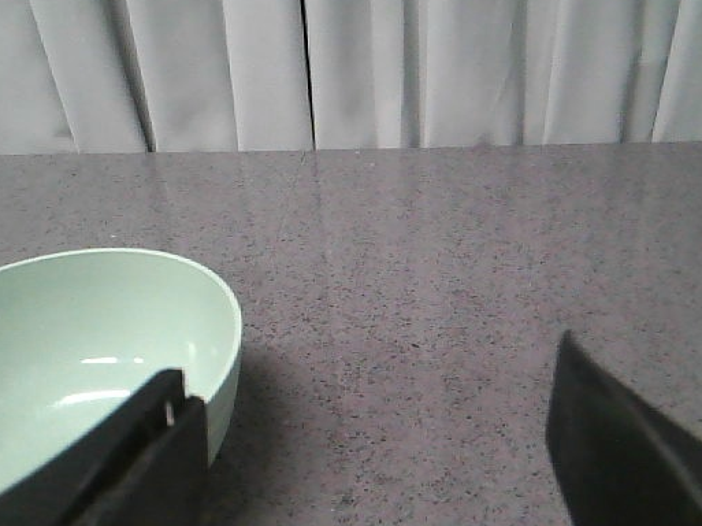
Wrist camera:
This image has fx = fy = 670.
The real-world distance between the green bowl at 63,366 and the spot at pixel 494,136 is approximately 531 millimetres.
Measured point to point, the spot at pixel 435,397 and the spot at pixel 693,265 are 265 millimetres apart.
A straight line from the spot at pixel 665,514 to the spot at pixel 312,104 would be 734 millimetres long.
Between the spot at pixel 312,104 and the green bowl at 63,366, the object deeper in the scene is the spot at pixel 312,104.
